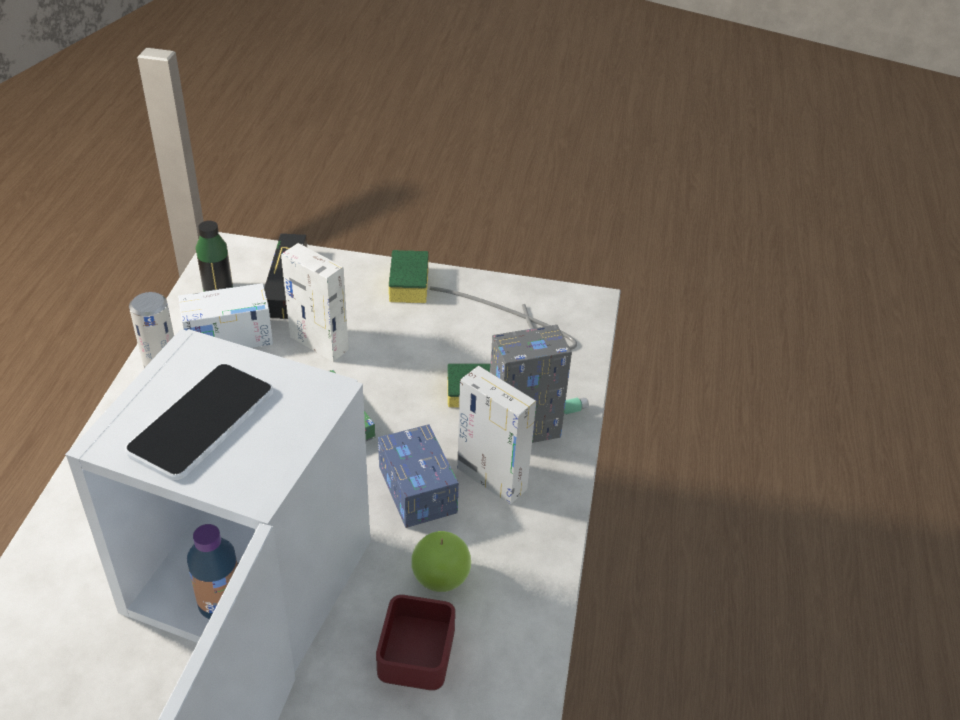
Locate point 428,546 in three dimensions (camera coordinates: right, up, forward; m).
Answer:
(-0.063, -0.229, 1.311)

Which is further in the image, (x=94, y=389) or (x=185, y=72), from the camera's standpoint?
(x=185, y=72)

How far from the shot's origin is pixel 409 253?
5.891 feet

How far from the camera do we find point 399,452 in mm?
1429

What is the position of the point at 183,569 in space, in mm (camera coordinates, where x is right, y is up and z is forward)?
(-370, -262, 1333)

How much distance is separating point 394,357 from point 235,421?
1.767 feet

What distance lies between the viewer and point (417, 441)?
4.742 feet

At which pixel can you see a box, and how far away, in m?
(418, 475), 1.401 m

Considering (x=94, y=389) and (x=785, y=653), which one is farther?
(x=94, y=389)

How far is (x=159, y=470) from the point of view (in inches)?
42.89

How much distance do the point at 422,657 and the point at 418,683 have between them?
40 mm

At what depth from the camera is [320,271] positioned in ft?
5.07

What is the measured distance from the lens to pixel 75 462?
111.1 cm

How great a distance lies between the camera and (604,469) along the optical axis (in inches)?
96.75

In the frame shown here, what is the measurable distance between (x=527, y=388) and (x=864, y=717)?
1.08m

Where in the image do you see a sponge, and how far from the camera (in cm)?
(408, 276), 175.0 cm

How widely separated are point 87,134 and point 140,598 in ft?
8.26

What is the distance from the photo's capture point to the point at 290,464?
111.1 centimetres

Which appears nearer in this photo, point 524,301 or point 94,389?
point 524,301
